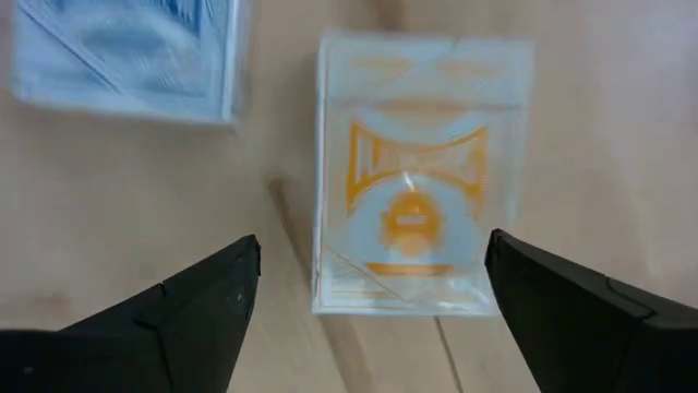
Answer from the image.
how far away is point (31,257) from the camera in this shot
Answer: That's 0.136 metres.
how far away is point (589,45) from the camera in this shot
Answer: That's 0.130 metres.
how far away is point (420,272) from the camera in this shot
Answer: That's 0.118 metres.
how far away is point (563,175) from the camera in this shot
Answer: That's 0.137 metres.
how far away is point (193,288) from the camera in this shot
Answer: That's 0.072 metres.
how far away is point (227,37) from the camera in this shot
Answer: That's 0.111 metres.
